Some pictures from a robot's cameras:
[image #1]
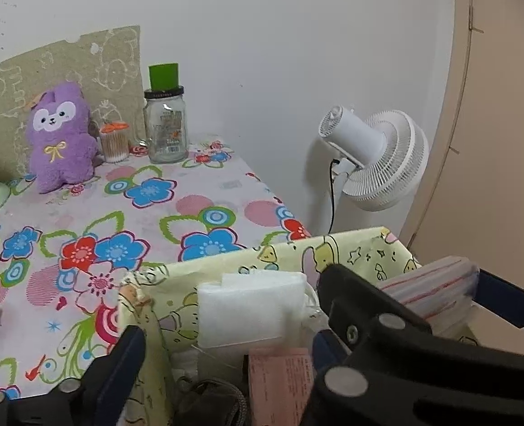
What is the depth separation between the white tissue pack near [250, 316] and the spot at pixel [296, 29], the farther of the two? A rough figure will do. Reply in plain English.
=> The spot at pixel [296, 29] sits deeper in the scene than the white tissue pack near [250, 316], by 17 inches.
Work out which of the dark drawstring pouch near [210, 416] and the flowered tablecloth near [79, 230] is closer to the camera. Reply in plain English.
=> Checking the dark drawstring pouch near [210, 416] against the flowered tablecloth near [79, 230], the one with less depth is the dark drawstring pouch.
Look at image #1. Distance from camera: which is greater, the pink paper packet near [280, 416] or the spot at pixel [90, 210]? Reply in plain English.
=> Looking at the pink paper packet near [280, 416] and the spot at pixel [90, 210], the one further back is the spot at pixel [90, 210].
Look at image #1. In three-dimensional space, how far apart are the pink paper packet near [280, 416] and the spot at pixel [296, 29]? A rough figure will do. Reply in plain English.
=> The Euclidean distance from the pink paper packet near [280, 416] to the spot at pixel [296, 29] measures 29 inches.
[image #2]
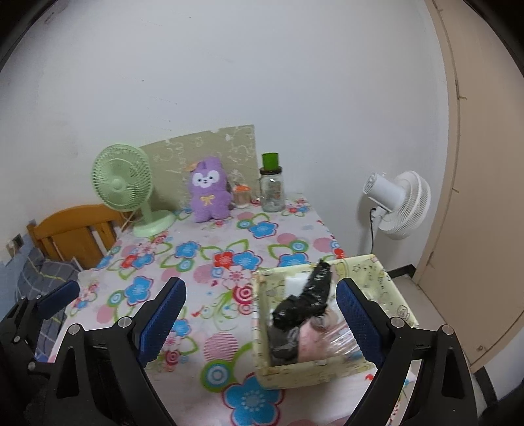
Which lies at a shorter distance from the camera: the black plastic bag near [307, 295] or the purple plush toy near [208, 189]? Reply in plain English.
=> Out of the black plastic bag near [307, 295] and the purple plush toy near [208, 189], closest to the camera is the black plastic bag.
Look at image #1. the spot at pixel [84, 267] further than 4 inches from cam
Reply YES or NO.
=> YES
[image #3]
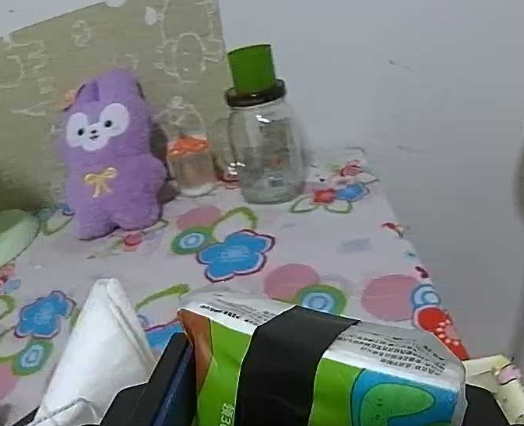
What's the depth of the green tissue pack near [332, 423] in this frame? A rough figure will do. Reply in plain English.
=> In this image, the depth of the green tissue pack near [332, 423] is roughly 3 inches.
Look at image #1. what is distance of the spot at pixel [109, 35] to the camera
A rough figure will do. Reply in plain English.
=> Looking through the camera, the spot at pixel [109, 35] is about 17 inches away.
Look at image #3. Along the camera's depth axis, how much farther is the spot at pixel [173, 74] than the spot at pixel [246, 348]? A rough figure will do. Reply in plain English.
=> With the spot at pixel [246, 348] set to zero depth, the spot at pixel [173, 74] sits at 22 inches.
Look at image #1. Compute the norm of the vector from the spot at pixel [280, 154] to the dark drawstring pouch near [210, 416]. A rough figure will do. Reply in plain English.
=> The distance of the spot at pixel [280, 154] from the dark drawstring pouch near [210, 416] is about 28 inches.
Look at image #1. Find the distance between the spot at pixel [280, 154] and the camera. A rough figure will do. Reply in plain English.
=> The spot at pixel [280, 154] has a depth from the camera of 31 inches.
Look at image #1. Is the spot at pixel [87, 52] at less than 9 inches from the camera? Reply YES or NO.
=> NO
